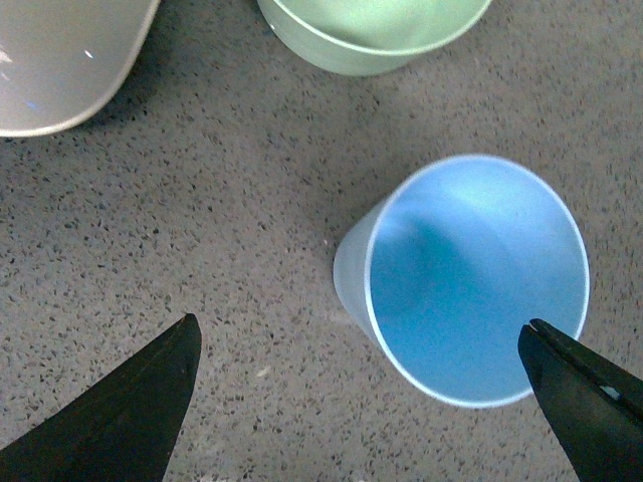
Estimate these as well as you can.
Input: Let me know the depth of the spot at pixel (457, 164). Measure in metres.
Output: 0.125 m
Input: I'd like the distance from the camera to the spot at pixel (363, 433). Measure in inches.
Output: 7.7 in
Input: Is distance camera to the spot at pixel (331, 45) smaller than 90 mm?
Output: no
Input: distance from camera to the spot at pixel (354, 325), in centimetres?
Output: 19.8 cm
